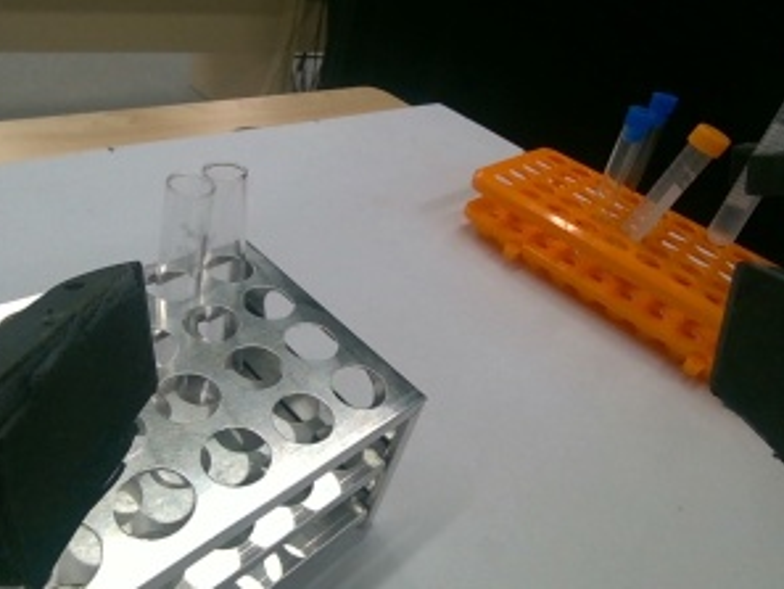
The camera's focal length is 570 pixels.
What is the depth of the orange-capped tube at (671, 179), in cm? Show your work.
True size: about 8.0 cm
Endpoints: (626, 229), (717, 130)
Size in pixels = sqrt((717 - 626)^2 + (229 - 130)^2) = 134 px
Depth = focal length * true size / size in pixels = 570 * 8.0 / 134 = 34.0 cm
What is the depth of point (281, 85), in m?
1.882
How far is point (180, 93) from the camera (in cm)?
213.5
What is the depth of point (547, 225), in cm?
38.4
